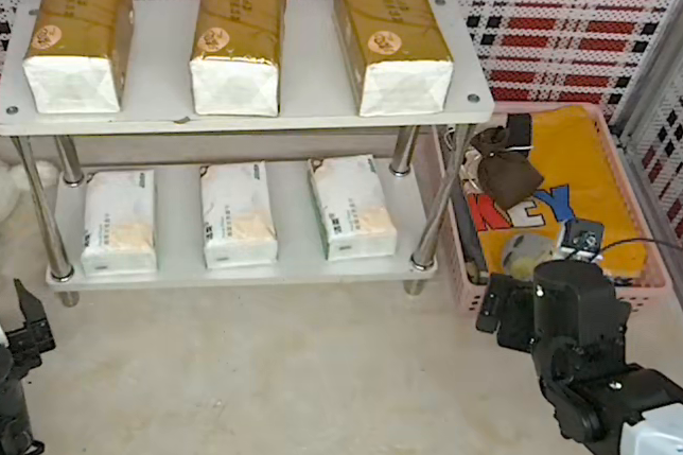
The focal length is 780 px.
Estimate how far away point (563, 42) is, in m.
1.176
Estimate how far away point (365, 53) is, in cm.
72.5
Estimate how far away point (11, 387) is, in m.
0.703
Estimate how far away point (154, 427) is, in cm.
93.9
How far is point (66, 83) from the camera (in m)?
0.726
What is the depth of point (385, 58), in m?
0.711
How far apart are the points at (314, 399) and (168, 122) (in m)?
0.407
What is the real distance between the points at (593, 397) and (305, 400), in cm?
39.7
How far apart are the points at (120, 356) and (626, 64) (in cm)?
87.9
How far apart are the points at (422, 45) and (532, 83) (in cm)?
58.6
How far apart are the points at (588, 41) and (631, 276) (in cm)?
37.6
